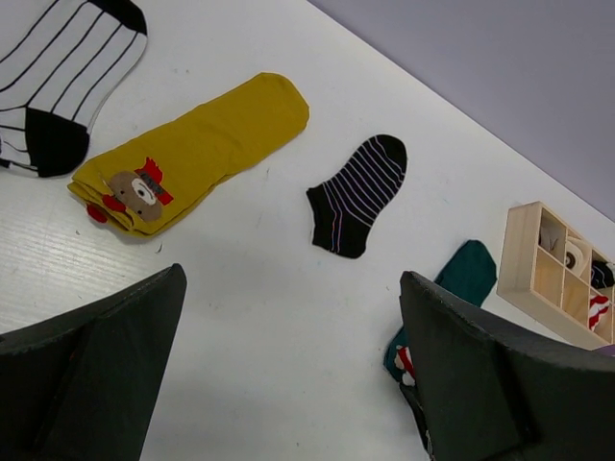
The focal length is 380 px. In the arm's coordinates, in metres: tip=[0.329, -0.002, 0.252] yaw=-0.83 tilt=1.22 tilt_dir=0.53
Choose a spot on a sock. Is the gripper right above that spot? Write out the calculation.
Sock: pixel (347, 204)
Going straight down, the gripper lands at: (173, 312)
Error right in the picture ≈ 0.192 m
Error up in the picture ≈ 0.140 m
Picture right, in the arm's axes = (cos(yaw), sin(yaw)) = (cos(-0.83), sin(-0.83)) = (0.675, -0.738)
Picture up, in the arm's axes = (-sin(yaw), cos(yaw)) = (0.738, 0.675)
Move = error right × picture right + error up × picture up = 0.192 × (0.675, -0.738) + 0.140 × (0.738, 0.675) = (0.233, -0.047) m
New position = tip + move = (0.329, -0.002) + (0.233, -0.047) = (0.562, -0.049) m
Distance to move = √(0.233² + (-0.047)²) = 0.238 m
Lined up (within 0.02 m)? 0.238 ≥ 0.02, so no
